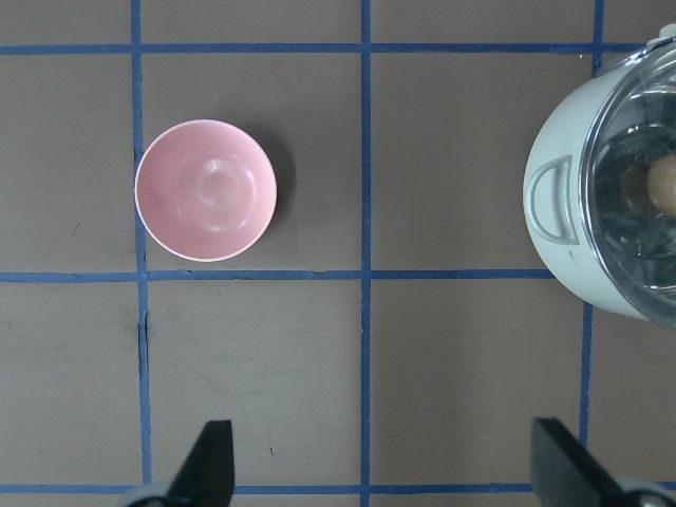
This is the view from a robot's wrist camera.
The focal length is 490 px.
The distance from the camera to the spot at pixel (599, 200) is forty-eight centimetres.
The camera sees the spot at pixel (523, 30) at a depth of fifty-one centimetres.
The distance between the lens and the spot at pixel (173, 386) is fifty-three centimetres.
